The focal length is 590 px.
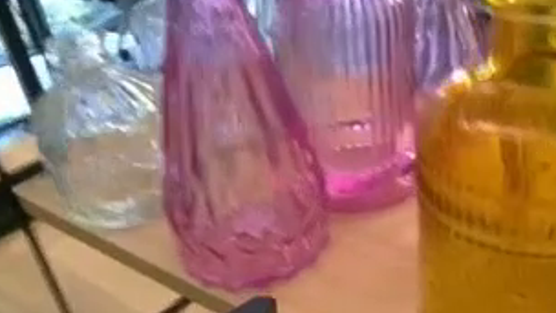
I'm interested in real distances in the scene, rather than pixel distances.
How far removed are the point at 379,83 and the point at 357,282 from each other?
0.087 metres

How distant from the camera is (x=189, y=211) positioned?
0.233 metres

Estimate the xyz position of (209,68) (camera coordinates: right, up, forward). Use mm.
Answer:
(-23, 30, 220)

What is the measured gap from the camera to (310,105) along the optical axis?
0.263m

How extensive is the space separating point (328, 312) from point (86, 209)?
0.436 feet

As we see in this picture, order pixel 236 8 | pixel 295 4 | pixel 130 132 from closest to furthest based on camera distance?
pixel 236 8 < pixel 295 4 < pixel 130 132

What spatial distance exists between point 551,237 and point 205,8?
141 millimetres

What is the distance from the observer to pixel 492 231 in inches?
5.08

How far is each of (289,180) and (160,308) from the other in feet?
0.875

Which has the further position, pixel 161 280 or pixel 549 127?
pixel 161 280

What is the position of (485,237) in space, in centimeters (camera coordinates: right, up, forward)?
(4.8, -1.8, 13.1)

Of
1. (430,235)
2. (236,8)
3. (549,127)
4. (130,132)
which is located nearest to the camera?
(549,127)

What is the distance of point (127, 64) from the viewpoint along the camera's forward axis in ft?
0.971

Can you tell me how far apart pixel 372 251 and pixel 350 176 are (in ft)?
0.127

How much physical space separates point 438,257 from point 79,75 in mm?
198

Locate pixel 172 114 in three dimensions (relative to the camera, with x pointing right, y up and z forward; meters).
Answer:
(-0.037, 0.015, 0.226)

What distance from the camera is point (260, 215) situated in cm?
23.3

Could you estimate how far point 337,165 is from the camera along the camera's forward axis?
0.883 ft

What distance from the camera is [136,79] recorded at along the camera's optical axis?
29.4 centimetres

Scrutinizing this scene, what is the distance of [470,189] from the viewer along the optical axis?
12.9cm

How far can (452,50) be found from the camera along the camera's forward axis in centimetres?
28.2

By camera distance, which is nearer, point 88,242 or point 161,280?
point 161,280

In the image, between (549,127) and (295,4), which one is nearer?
(549,127)
